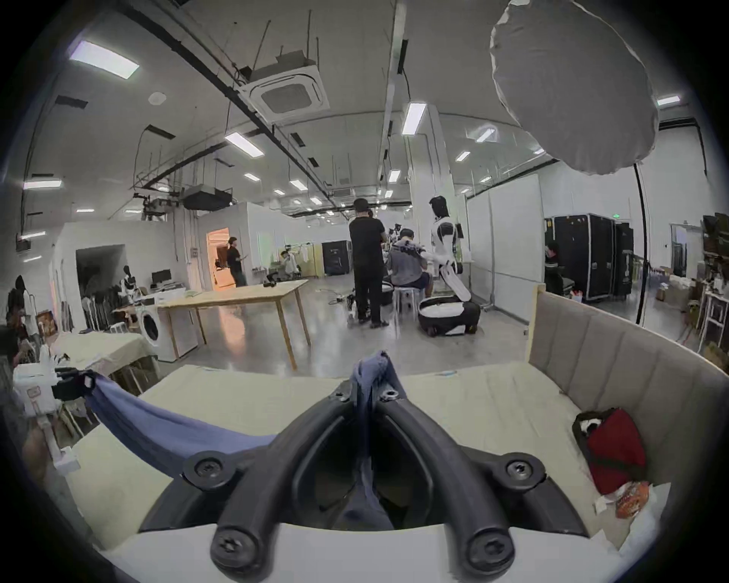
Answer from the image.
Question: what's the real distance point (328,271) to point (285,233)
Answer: 2.23 m.

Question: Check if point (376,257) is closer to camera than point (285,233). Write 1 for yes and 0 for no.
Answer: 1

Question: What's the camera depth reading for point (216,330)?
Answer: 3.19 m.

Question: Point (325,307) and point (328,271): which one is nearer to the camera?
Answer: Point (325,307).

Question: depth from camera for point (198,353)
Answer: 2.18 m.

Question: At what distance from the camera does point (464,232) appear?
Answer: 3.71 m.

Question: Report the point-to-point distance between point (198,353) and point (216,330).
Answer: 1.11 m.

